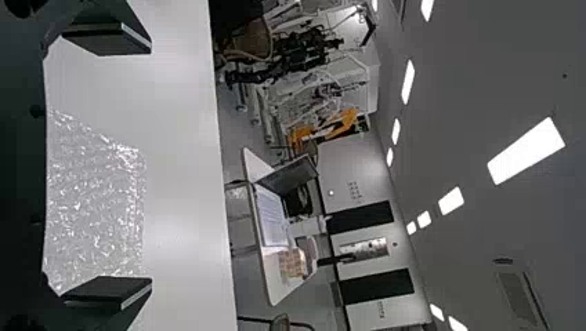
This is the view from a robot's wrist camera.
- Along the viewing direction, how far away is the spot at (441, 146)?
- 4.83 m
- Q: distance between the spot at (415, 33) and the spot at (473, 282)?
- 4.10 m
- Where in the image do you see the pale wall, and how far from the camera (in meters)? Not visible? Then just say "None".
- (350, 177), 7.79 m
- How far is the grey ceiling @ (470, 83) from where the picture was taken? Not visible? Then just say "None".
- 3.45 m
